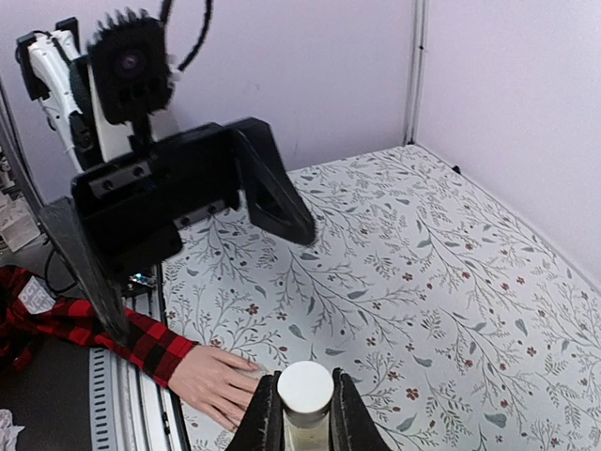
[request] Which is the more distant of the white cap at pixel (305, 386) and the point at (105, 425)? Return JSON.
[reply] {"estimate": "point at (105, 425)"}
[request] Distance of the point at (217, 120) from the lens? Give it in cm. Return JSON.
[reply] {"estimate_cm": 69.1}
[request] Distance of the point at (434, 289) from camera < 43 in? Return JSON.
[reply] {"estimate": true}
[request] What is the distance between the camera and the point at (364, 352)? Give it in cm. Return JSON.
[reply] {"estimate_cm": 39.7}
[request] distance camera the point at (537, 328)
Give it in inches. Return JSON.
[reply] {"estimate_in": 15.2}
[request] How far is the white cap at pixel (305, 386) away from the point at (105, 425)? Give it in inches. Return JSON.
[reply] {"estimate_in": 16.1}
